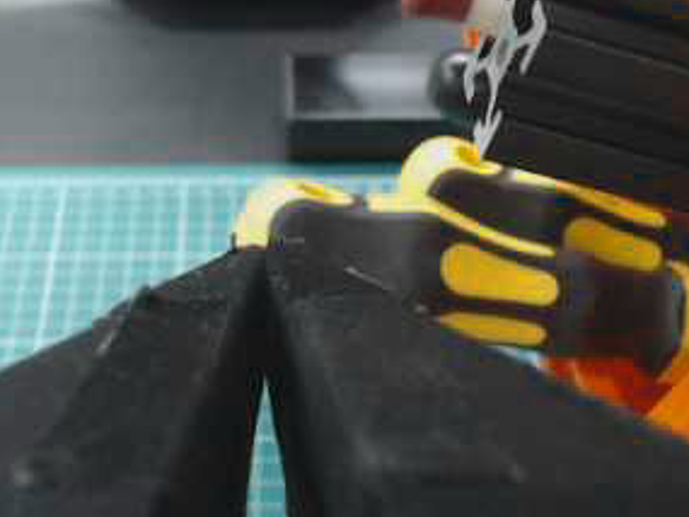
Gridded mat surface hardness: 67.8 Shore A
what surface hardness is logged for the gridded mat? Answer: 67.8 Shore A
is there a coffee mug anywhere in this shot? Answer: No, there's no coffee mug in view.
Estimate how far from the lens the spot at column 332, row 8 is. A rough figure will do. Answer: About 662 millimetres.
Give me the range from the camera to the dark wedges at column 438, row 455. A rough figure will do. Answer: About 93 millimetres.
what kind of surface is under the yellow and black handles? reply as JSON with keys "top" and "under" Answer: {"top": "yellow and black handles", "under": "teal mat with a grid"}
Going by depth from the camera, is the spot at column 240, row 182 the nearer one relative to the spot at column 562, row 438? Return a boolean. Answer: False
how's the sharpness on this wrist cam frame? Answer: It's soft and blurry overall, with little fine detail.
